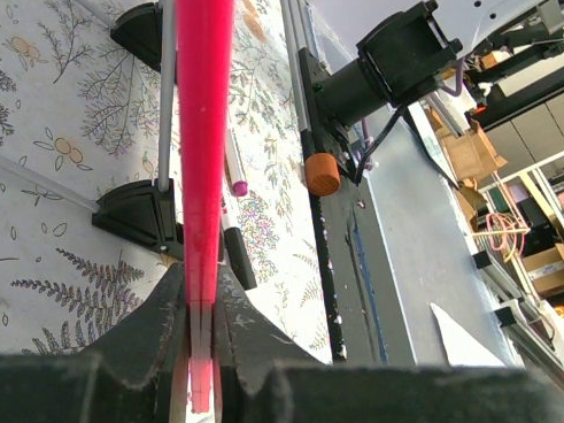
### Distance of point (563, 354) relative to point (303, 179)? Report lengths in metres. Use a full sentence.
The distance separating point (303, 179) and point (563, 354) is roughly 0.79 m.

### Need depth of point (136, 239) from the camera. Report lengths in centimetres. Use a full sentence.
The distance between the lens and point (136, 239) is 24 cm.

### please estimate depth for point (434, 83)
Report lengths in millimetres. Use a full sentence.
From where the picture was taken, point (434, 83) is about 534 mm away.

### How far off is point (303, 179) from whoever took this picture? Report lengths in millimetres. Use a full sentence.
The camera sees point (303, 179) at a depth of 465 mm.

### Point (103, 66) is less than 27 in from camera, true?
yes

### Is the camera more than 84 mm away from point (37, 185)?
yes

